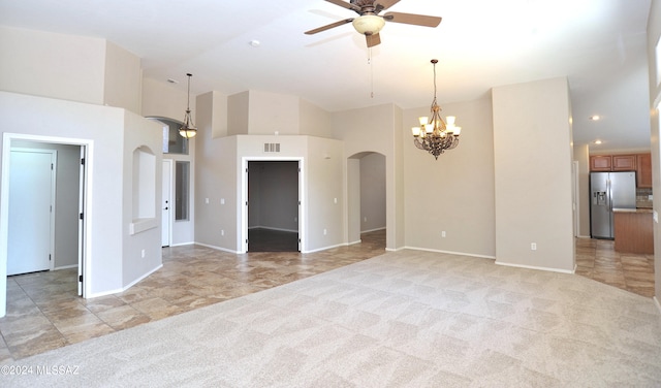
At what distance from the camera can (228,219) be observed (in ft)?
23.5

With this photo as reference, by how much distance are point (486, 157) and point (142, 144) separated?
6.23 metres

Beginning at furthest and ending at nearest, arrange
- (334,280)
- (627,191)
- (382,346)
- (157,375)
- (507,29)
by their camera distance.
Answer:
(627,191), (334,280), (507,29), (382,346), (157,375)

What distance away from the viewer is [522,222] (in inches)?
225

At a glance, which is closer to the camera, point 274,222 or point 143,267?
point 143,267

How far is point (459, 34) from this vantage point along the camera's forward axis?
4316mm

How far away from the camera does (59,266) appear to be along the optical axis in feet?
18.1

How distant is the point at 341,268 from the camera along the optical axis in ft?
18.7

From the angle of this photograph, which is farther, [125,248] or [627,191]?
[627,191]

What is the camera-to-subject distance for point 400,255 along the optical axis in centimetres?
677

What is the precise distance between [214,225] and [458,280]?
17.5 feet

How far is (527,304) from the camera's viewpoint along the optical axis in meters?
3.87

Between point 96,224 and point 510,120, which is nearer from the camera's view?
point 96,224

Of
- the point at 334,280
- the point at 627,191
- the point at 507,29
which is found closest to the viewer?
the point at 507,29

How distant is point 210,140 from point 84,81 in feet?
10.4

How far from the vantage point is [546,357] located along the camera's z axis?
8.70 feet

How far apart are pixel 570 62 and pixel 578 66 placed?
23cm

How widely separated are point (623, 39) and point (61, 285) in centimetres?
833

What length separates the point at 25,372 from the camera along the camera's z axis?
8.11 feet

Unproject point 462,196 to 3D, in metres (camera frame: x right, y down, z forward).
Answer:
(2.78, 0.05, 6.82)

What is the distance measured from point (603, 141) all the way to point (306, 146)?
821 cm

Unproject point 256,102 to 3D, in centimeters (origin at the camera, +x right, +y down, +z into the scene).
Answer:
(-166, -205, 725)

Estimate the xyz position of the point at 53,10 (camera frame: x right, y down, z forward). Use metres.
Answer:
(-3.30, -2.18, 3.84)
